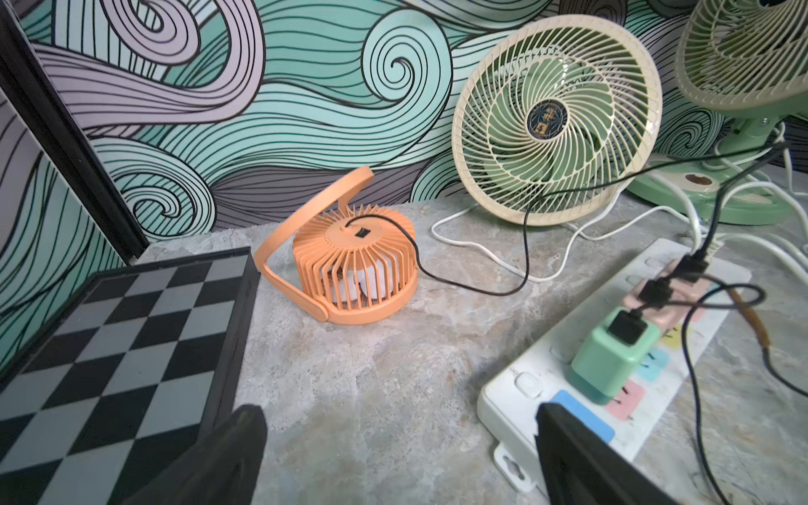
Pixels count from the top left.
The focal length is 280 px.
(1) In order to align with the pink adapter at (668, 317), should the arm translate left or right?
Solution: Right
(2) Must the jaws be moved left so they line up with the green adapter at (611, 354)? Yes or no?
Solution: No
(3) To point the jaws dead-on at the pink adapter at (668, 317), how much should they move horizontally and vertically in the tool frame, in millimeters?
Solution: Right: 162 mm / down: 20 mm
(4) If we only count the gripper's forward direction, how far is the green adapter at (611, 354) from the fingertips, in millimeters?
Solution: Approx. 54 mm
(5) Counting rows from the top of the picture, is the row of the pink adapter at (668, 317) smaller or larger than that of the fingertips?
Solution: Smaller
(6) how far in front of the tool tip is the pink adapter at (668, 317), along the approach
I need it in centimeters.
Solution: Approx. 7.3 cm
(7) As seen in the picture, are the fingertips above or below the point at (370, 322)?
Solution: Below
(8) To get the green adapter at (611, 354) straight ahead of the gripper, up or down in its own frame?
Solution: Down
